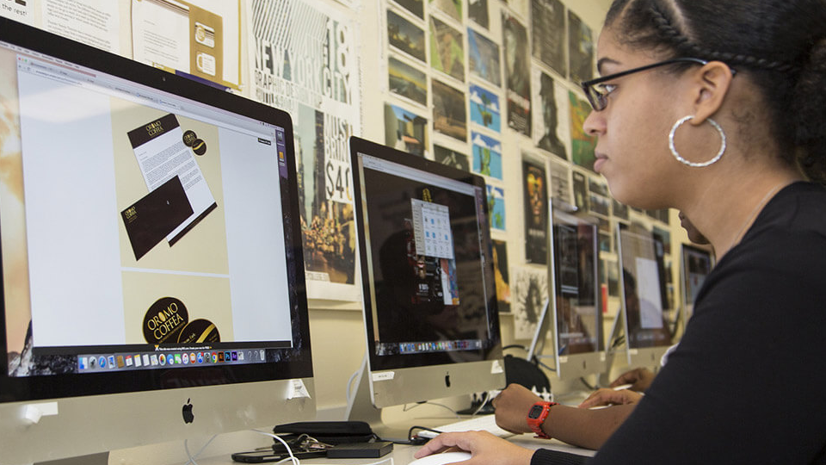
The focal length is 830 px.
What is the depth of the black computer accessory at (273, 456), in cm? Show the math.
Edge pixels: (230, 456), (325, 456)
Real span: about 15.3 cm
Span in the image = 325 - 230 = 95 px
Distance from the camera = focal length * real span / span in the image = 830 * 15.3 / 95 = 133.7 cm
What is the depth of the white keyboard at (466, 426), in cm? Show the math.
Edge pixels: (417, 435), (512, 433)
Real span: about 18.8 cm
Span in the image = sqrt((512 - 417)^2 + (435 - 433)^2) = 95 px
Distance from the camera = focal length * real span / span in the image = 830 * 18.8 / 95 = 164.3 cm
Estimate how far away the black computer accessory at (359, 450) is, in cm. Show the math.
Edge pixels: (326, 453), (393, 449)
Real span: about 10.8 cm
Span in the image = sqrt((393 - 326)^2 + (453 - 449)^2) = 67 px
Distance from the camera = focal length * real span / span in the image = 830 * 10.8 / 67 = 133.8 cm
